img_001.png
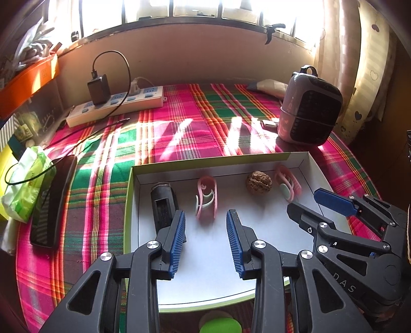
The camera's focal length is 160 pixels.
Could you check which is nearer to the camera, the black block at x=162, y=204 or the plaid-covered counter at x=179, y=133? The black block
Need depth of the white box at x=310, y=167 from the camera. 192 mm
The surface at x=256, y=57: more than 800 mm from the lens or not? No
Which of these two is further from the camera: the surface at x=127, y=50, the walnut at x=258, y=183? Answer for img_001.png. The surface at x=127, y=50
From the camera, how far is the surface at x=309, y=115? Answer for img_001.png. 201 mm
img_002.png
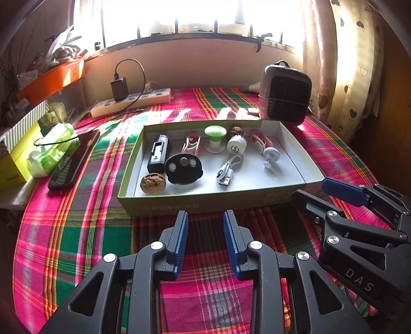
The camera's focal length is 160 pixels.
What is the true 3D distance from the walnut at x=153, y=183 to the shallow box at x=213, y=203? 68 mm
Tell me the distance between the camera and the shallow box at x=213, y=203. 153 mm
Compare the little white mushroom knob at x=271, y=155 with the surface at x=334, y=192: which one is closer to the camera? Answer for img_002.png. The surface at x=334, y=192
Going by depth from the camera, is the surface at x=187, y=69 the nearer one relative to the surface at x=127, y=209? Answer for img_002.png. No
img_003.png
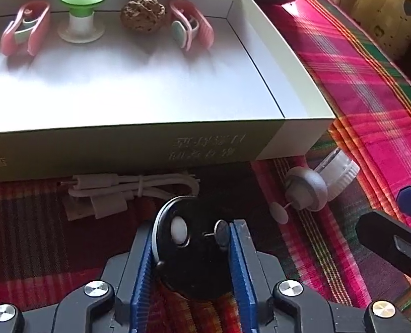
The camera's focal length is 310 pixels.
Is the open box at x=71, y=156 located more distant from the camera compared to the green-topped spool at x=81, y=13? No
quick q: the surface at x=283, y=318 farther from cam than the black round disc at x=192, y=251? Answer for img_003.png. No
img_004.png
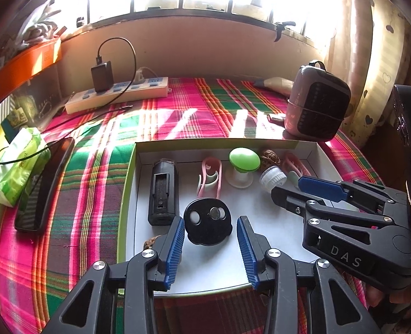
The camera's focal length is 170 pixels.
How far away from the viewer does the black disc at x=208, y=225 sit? 129 mm
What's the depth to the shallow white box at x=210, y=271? 119 mm
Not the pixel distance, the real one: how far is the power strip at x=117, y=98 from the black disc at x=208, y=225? 314 mm
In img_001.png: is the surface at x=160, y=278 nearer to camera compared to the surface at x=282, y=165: Yes
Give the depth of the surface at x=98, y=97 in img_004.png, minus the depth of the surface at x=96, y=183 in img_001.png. 105 mm
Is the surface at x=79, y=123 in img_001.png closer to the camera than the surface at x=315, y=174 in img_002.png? No
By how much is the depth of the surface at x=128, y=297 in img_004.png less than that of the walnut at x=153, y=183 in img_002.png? 120 mm
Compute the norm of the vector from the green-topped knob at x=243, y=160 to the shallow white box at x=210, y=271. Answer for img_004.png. 109 mm
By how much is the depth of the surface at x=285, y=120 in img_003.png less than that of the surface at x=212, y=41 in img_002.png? 274 mm
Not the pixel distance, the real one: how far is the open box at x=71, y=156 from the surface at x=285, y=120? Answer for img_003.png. 95 mm
